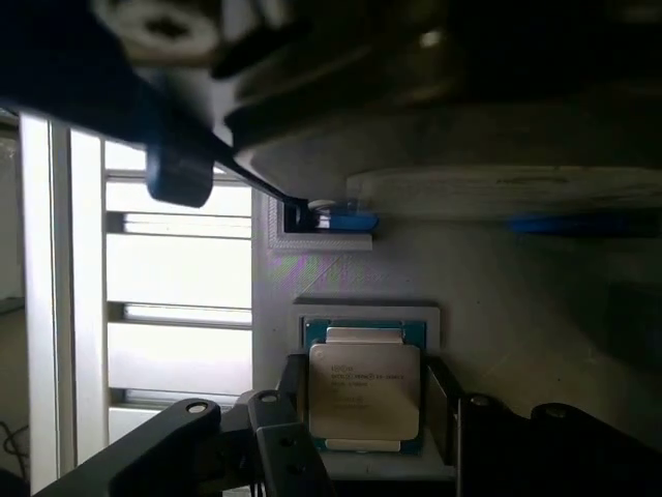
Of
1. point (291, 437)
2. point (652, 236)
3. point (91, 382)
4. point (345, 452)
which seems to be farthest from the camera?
point (91, 382)

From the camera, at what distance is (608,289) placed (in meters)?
0.160

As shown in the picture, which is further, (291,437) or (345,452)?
(345,452)

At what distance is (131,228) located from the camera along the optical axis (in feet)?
0.586

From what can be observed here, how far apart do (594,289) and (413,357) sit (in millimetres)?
80

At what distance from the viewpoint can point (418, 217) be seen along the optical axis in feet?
0.520

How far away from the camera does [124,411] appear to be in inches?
7.25

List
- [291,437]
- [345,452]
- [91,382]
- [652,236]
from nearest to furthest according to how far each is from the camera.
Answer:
[291,437] → [652,236] → [345,452] → [91,382]

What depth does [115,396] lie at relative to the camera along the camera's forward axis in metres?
0.186

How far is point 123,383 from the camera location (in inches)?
7.21

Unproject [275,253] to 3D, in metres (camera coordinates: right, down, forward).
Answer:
(-0.022, 0.000, 0.166)

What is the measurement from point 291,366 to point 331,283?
0.039 meters

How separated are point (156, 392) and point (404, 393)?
11.4cm

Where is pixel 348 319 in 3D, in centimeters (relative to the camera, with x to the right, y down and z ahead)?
(0.7, 2.5, 15.8)

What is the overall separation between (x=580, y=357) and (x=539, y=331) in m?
0.020

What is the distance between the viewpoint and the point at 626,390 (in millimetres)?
162

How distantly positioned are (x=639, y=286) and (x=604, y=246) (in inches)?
0.81

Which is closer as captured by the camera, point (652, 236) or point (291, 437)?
point (291, 437)

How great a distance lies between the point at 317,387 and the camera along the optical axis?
0.147 meters

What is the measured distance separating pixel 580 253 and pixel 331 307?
0.101m

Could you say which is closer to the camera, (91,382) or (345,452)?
(345,452)

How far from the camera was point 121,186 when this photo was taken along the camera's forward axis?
17.6cm

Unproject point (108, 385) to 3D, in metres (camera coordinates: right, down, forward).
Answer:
(-0.101, 0.060, 0.184)
